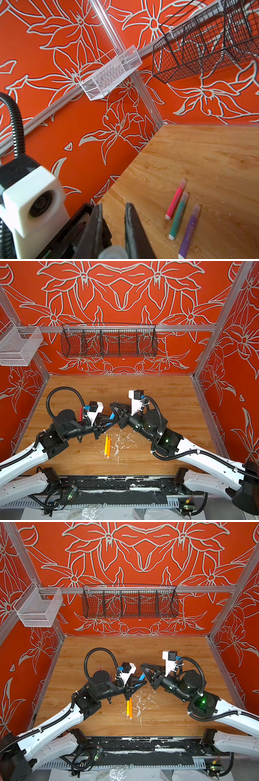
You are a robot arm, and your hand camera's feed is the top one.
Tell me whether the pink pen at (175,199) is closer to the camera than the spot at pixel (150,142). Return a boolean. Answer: True
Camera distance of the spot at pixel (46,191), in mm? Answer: The distance from the camera to the spot at pixel (46,191) is 106 millimetres.
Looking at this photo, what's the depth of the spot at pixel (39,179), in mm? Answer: The range from the camera to the spot at pixel (39,179) is 104 millimetres.
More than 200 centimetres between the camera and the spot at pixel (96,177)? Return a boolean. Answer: False
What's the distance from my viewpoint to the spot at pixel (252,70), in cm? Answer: The spot at pixel (252,70) appears at a camera distance of 51.4 centimetres.
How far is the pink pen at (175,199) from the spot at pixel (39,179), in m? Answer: The real-world distance between the pink pen at (175,199) and the spot at pixel (39,179) is approximately 0.478 metres.
